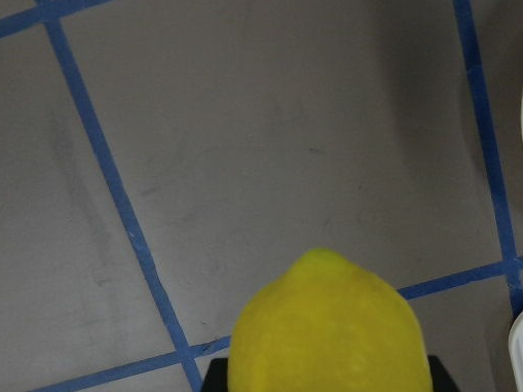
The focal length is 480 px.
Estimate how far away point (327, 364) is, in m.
0.120
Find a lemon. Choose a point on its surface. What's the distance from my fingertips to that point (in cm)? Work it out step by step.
Where the fingertips would meet: at (322, 381), depth ≈ 16.0 cm
Lemon: at (330, 379), depth ≈ 11.8 cm
Forward = object depth − fingertip depth = 11.8 − 16.0 = -4.2 cm
Right of the fingertips ≈ -0.1 cm
Down from the fingertips ≈ -1.6 cm
Straight-line distance = √(forward² + right² + down²) = √((-4.2)² + (-0.1)² + (-1.6)²) = 4.5 cm
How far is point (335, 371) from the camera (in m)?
0.119
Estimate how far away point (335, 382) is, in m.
0.118
